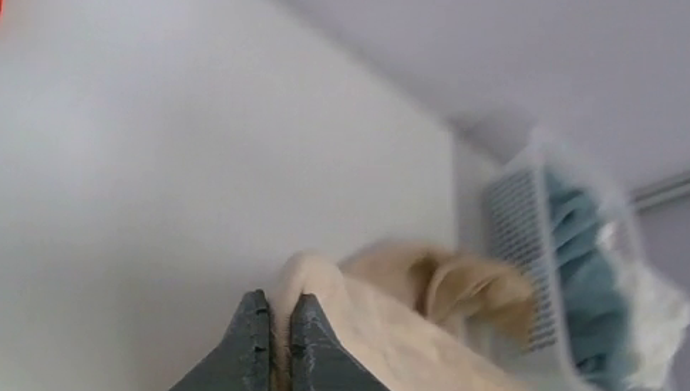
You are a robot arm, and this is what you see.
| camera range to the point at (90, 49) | 49.7 cm |
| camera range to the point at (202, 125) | 55.3 cm |
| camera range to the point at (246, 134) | 58.8 cm |
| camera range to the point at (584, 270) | 72.0 cm |
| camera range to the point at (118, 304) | 42.9 cm |
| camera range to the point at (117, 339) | 41.8 cm |
